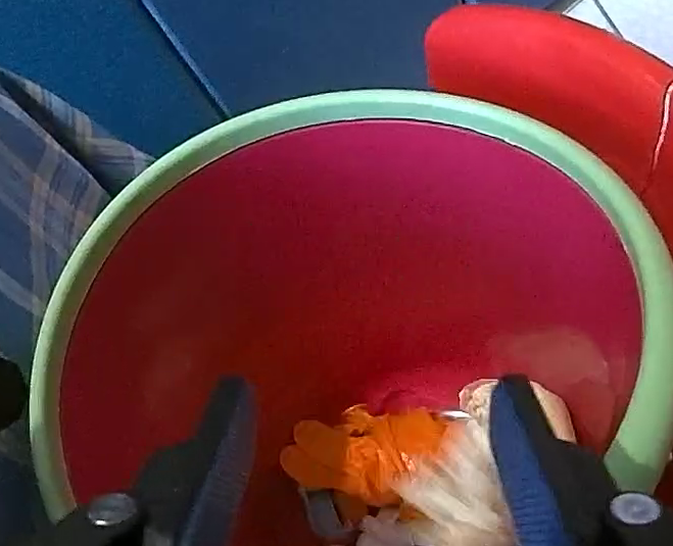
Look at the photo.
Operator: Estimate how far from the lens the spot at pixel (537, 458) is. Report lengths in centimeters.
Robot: about 8.9 centimeters
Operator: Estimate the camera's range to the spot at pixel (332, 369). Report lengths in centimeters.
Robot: about 40.8 centimeters
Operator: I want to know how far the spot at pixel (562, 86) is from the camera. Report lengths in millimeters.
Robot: about 251 millimeters
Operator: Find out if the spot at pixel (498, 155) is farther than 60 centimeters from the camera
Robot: no
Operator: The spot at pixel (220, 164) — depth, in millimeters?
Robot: about 296 millimeters
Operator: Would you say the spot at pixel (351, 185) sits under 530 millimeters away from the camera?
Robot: yes
